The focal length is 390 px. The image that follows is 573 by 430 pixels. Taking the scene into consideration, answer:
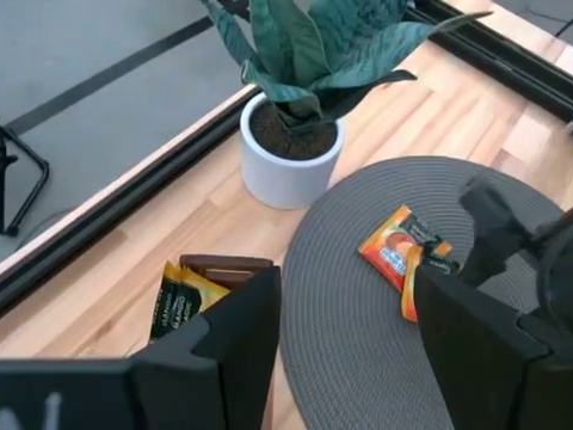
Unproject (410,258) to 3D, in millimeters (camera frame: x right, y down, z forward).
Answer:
(121, 43, 370)

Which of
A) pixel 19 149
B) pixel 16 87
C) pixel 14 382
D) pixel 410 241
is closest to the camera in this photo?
pixel 14 382

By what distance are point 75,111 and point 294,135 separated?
139.0cm

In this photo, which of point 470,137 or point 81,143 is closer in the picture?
point 470,137

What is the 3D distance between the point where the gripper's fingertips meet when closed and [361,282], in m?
0.26

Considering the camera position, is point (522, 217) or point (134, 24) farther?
point (134, 24)

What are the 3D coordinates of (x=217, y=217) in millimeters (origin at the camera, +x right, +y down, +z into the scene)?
(-66, 3, 381)

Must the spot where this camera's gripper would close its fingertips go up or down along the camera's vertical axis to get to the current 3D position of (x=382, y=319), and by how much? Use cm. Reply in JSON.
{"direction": "down", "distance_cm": 7.5}

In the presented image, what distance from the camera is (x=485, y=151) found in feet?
1.51

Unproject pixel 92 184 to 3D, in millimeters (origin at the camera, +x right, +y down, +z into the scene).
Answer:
(-639, -100, 1324)

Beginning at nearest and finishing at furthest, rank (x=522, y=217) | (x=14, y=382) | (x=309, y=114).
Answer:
(x=14, y=382) → (x=309, y=114) → (x=522, y=217)

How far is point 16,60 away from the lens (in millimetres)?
1557

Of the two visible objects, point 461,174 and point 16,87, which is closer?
point 461,174

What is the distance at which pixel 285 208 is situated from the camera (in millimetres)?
390

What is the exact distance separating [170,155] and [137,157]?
1.09 meters

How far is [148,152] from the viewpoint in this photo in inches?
55.34

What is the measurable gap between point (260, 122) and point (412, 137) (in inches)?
8.05

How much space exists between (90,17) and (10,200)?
0.93 meters

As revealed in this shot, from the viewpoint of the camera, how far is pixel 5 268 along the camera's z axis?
1.056ft

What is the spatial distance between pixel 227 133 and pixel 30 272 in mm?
222

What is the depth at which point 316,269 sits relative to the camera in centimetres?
36.3

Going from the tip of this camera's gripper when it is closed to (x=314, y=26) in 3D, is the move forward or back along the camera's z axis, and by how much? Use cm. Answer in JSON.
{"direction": "forward", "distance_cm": 12.2}

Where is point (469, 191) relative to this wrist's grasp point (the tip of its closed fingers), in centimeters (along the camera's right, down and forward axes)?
(11.3, -3.7, 15.9)

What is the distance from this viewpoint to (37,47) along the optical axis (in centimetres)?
160.3

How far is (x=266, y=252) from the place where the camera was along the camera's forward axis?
1.207 feet

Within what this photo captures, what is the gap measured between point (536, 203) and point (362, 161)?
210mm

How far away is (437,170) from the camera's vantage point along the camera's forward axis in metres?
0.44
